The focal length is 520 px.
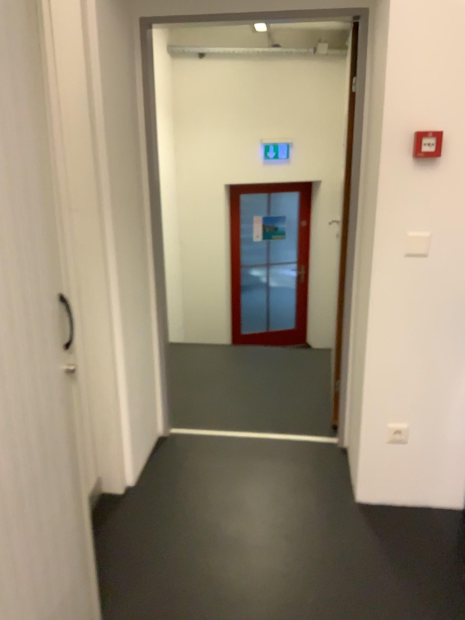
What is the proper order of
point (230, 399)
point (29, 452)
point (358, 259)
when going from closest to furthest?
point (29, 452)
point (358, 259)
point (230, 399)

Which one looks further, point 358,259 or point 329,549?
point 358,259

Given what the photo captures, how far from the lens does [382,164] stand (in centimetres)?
187

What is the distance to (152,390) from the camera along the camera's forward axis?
268 centimetres

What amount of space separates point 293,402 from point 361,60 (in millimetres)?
1906

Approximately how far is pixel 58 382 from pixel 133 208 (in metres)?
1.14

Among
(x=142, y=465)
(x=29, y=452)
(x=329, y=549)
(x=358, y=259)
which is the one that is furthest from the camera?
(x=142, y=465)

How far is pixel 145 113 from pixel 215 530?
5.79 ft

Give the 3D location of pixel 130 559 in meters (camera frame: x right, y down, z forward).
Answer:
(-0.38, 0.98, 1.97)

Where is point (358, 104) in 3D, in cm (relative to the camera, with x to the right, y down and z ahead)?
(53, -84, 218)

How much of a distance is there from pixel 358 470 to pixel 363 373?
455 mm

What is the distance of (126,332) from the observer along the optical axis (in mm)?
2273

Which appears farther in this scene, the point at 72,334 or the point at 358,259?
the point at 358,259

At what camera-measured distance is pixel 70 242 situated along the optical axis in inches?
77.8

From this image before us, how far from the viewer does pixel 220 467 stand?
2525 millimetres

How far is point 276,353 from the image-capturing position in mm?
3914

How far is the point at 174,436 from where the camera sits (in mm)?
2783

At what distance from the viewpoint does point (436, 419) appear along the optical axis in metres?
2.13

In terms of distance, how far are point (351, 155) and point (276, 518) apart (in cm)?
161

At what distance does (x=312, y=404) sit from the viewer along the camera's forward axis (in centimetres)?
313

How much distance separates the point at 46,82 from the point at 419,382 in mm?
1707

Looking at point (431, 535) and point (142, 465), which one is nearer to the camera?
point (431, 535)

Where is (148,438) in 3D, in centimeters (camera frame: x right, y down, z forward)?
(-43, 70, 269)
